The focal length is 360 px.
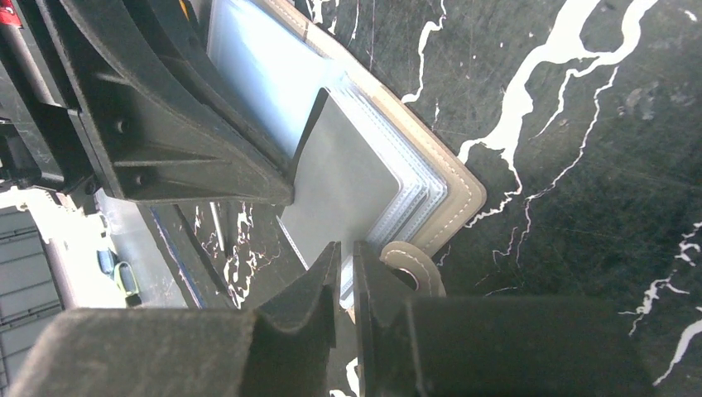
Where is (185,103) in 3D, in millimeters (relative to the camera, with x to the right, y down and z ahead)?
(-68, -40, 146)

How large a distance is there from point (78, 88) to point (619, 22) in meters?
0.17

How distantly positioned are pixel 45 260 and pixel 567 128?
9.861 feet

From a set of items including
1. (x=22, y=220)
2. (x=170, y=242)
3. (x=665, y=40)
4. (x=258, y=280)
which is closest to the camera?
(x=665, y=40)

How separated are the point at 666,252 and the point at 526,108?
0.162 ft

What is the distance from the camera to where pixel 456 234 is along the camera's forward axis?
0.13 m

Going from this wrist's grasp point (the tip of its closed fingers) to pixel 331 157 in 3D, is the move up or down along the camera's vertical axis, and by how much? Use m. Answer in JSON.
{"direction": "up", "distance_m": 0.038}

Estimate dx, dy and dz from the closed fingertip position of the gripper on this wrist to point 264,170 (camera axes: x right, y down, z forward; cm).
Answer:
(-3.9, -3.4, 1.9)

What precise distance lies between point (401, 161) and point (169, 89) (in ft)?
0.32

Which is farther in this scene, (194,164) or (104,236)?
(104,236)

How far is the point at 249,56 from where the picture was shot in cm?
16.7

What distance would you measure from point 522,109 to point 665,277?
0.180 feet

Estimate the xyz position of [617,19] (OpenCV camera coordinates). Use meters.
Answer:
(0.061, -0.042, 0.081)

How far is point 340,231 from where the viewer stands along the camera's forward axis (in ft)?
0.52

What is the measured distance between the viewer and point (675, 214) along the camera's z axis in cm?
8.2

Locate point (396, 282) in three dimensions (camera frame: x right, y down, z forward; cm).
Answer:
(1.2, 2.1, 9.5)

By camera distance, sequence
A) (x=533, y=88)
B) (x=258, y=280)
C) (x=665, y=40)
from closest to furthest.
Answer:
(x=665, y=40), (x=533, y=88), (x=258, y=280)

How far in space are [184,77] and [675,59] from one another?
0.541 feet

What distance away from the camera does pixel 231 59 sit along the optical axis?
175 mm

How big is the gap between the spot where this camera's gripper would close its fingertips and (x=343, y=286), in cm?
2.4

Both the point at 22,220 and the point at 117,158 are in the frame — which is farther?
the point at 22,220

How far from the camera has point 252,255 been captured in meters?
0.27

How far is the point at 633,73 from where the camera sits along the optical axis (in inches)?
3.21

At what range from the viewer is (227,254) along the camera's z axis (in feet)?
1.02

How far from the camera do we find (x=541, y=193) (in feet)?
0.34

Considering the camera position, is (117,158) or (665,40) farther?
(117,158)

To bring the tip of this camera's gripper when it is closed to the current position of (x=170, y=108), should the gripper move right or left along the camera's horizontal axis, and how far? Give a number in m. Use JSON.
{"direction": "left", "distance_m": 0.069}
